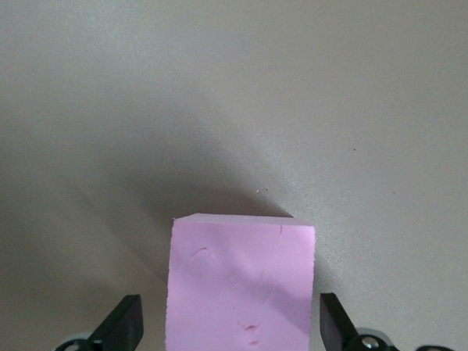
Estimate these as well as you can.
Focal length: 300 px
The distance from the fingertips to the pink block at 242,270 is 0.041 m.
